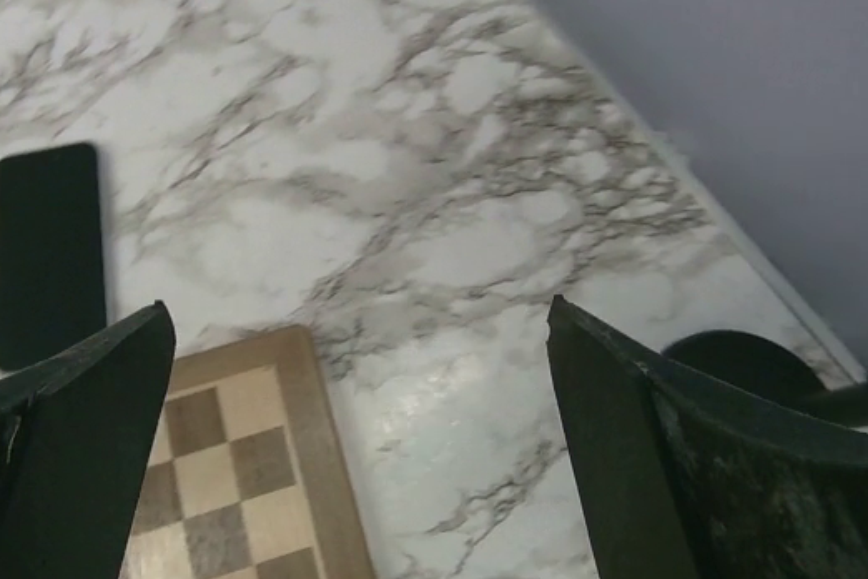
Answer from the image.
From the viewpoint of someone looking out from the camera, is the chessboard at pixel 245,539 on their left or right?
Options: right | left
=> left
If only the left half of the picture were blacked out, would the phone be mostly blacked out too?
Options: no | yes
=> yes
